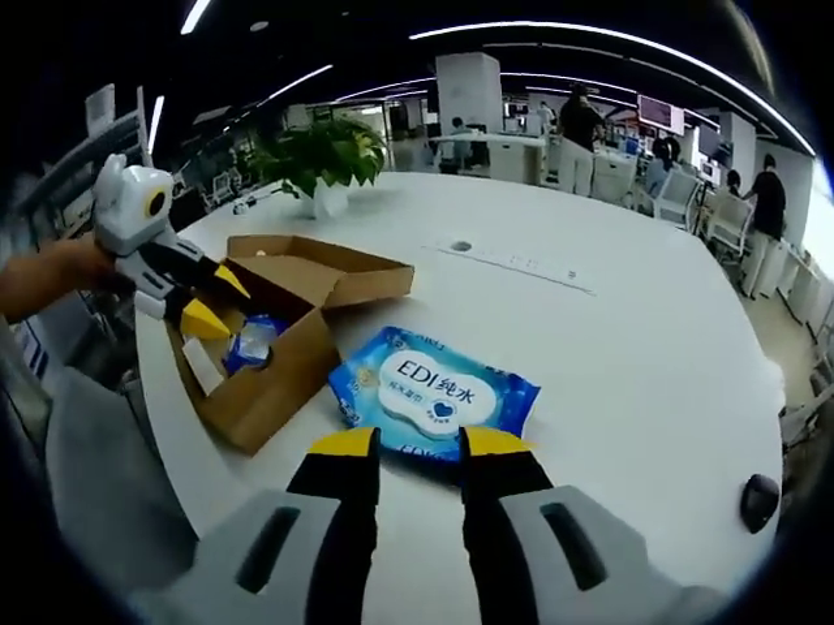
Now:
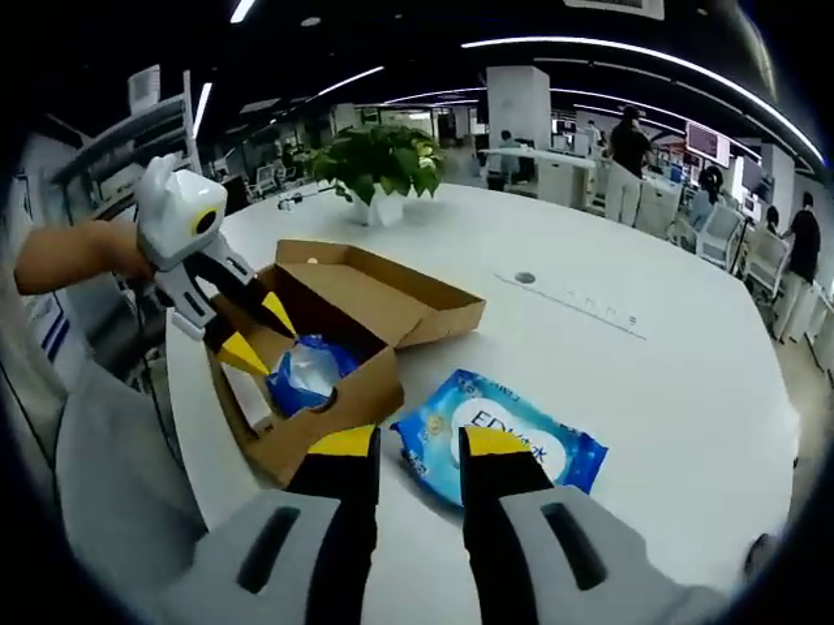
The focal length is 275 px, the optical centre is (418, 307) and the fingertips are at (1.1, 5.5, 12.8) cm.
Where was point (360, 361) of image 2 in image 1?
[292, 323]
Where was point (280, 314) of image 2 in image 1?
[232, 280]
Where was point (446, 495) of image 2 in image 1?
[385, 444]
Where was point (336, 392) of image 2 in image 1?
[272, 351]
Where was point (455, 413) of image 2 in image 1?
[383, 365]
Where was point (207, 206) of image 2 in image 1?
[157, 187]
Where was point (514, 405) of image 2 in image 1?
[439, 354]
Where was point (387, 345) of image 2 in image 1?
[314, 307]
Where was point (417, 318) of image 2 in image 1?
[335, 280]
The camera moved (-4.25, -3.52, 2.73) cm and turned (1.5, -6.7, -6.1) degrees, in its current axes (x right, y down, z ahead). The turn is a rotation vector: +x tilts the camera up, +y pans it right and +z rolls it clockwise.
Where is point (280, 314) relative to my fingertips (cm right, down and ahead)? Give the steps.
Same point in image 1: (232, 280)
Lens distortion: too large to triangulate
Estimated depth ≈ 24.1 cm
Right of the camera ≈ -13.2 cm
Down from the camera ≈ 0.6 cm
Offset = (right, down, depth) - fingertips = (-13.2, 0.6, 24.1) - (1.1, 5.5, 12.8) = (-14.3, -4.9, 11.3) cm
Would the fingertips close on that exact spot? no
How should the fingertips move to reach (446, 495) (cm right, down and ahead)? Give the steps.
Same point in image 1: (385, 444)
Lens distortion: too large to triangulate
Estimated depth ≈ 17.5 cm
Right of the camera ≈ 2.1 cm
Down from the camera ≈ 14.4 cm
Offset = (right, down, depth) - fingertips = (2.1, 14.4, 17.5) - (1.1, 5.5, 12.8) = (1.0, 8.9, 4.7) cm
Would the fingertips close on that exact spot? no
